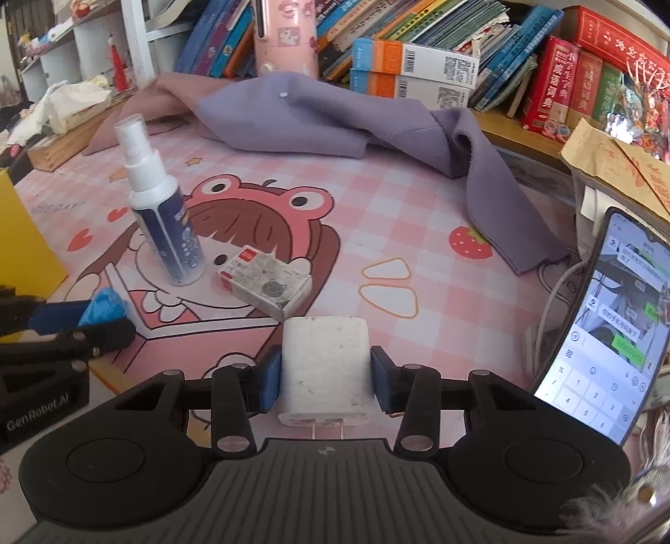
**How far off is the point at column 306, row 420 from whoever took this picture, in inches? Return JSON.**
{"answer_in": 4.4}

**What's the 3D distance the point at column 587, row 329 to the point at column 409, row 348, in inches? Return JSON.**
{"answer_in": 4.1}

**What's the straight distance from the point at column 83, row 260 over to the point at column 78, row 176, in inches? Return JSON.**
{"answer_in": 9.1}

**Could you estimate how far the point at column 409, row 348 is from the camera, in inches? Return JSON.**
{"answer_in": 6.7}

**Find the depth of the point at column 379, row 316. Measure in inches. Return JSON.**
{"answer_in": 7.3}

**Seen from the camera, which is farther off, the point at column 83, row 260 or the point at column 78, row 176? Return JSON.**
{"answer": "point at column 78, row 176"}

